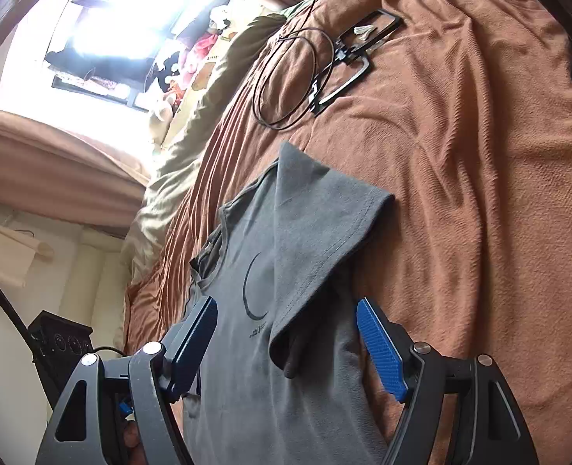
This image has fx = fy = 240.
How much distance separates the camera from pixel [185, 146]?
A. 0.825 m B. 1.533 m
A
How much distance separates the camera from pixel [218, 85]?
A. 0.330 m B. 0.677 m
B
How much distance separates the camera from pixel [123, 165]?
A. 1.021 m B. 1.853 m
A
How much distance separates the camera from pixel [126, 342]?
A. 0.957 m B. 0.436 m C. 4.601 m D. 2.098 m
A
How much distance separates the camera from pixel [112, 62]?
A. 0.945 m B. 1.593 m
A
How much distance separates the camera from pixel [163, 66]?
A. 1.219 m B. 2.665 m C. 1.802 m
A
